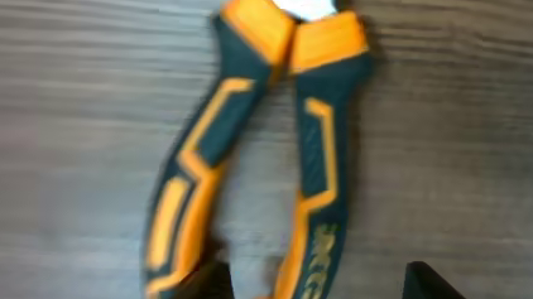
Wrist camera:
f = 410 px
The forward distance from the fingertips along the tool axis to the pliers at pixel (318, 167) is 2.2 cm.
